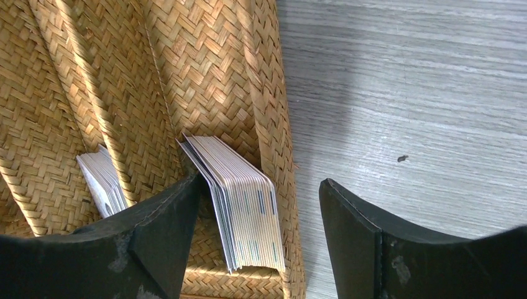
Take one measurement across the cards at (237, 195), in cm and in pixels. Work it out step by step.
Real size ≈ 8.7 cm
Opposite edges: (214, 136), (266, 267)
Size in the image = √((266 − 214)² + (267 − 136)²) = 141 px
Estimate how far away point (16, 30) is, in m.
0.170
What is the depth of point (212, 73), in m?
0.171
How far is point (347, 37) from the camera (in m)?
0.152
